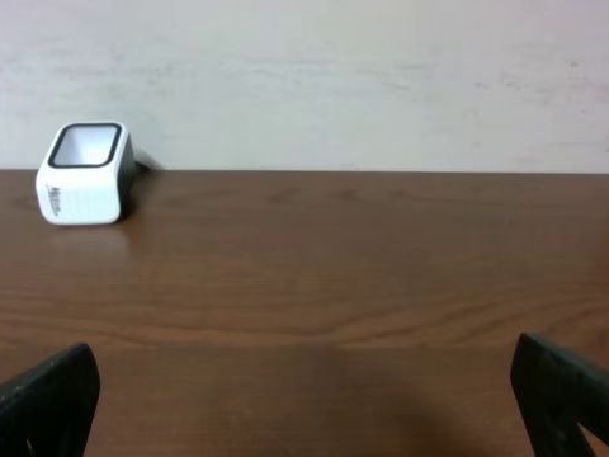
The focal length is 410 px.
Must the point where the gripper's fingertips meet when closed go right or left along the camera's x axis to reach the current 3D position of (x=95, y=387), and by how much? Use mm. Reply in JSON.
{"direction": "left", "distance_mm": 45}

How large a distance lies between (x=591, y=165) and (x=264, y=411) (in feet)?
1.939

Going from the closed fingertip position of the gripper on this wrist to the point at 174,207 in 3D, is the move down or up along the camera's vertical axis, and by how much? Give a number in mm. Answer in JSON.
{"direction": "up", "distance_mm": 60}

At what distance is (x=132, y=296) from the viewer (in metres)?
0.361

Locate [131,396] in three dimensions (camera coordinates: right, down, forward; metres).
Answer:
(-0.117, 0.113, 0.274)

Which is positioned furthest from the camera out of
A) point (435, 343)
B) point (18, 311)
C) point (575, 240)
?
point (575, 240)

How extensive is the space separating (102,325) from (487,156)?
53.1 cm

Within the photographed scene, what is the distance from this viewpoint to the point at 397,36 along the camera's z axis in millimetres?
508

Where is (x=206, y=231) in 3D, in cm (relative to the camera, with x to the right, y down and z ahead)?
(-10.9, 0.3, 45.3)

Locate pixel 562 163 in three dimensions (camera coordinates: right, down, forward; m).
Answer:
(0.372, -0.094, 0.595)

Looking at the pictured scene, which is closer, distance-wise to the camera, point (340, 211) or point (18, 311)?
point (18, 311)

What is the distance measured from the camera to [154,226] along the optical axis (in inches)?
18.23

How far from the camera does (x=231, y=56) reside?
51.8cm

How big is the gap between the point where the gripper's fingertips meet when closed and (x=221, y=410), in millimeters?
198

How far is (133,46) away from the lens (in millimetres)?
509

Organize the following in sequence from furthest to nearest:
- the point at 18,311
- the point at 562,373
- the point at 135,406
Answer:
the point at 18,311 → the point at 135,406 → the point at 562,373

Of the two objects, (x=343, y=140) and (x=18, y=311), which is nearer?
(x=18, y=311)

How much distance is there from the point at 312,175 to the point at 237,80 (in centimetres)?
16.1

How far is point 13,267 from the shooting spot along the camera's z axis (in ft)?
1.297

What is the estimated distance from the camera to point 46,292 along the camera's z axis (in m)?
0.365

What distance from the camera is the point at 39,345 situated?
0.311 m

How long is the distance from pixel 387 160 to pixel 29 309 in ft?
1.516

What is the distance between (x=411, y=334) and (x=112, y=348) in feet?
0.758

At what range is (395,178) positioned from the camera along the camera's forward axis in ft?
1.889

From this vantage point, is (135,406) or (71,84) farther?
(71,84)

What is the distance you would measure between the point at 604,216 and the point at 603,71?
19.4 cm

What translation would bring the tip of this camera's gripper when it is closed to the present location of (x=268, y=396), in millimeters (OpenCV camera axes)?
(-22, 78, 181)
